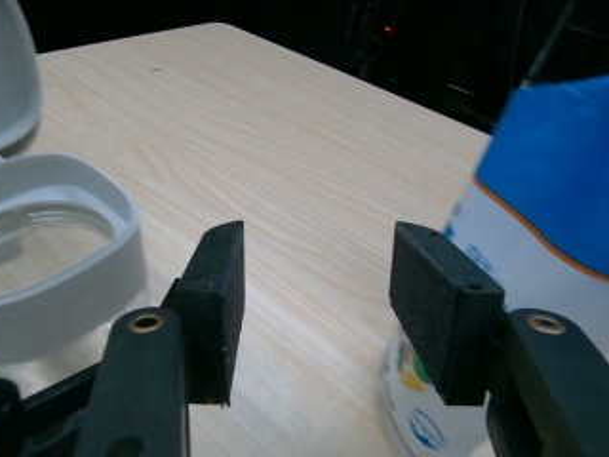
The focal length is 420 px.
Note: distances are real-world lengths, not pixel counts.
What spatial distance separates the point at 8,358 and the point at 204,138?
0.974 feet

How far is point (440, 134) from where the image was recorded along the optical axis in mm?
498

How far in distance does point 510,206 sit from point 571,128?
28 millimetres

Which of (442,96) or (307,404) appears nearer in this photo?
(307,404)

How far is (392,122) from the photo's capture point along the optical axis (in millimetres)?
500

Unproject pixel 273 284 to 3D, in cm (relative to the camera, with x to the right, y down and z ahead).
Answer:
(-2.2, 3.8, 28.1)

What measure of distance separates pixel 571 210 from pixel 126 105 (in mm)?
420

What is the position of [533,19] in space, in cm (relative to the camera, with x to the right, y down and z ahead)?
(81.3, -74.0, 150.2)

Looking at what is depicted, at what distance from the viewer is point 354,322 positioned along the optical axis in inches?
10.65

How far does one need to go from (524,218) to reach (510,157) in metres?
0.021

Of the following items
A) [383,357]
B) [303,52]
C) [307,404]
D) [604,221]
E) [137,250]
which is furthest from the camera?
[303,52]

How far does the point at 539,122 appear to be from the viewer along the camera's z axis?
0.131 m

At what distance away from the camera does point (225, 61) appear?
552 millimetres

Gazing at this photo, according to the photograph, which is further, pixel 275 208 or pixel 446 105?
pixel 446 105

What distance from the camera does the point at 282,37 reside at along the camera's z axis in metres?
1.729

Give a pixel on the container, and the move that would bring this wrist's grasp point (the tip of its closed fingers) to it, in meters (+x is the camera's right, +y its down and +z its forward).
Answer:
(23, 258), offset (-0.187, 0.013, 0.147)

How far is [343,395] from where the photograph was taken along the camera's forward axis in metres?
0.232

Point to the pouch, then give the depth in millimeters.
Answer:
[568, 229], 121 millimeters

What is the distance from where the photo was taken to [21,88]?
0.572 ft
